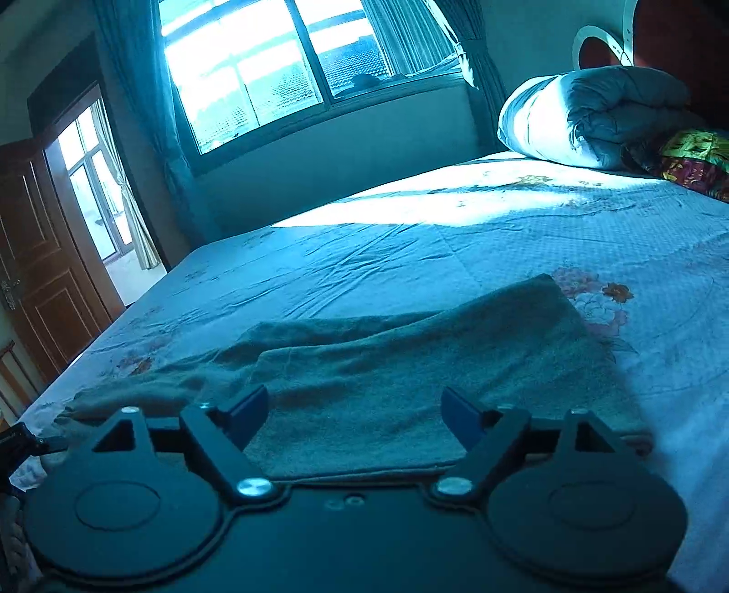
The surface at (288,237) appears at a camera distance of 92 centimeters.
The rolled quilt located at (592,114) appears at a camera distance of 54 centimeters.
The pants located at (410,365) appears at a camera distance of 25 centimeters.
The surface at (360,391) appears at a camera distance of 25 centimeters.
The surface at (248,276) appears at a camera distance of 69 centimeters.
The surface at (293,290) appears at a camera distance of 51 centimeters.
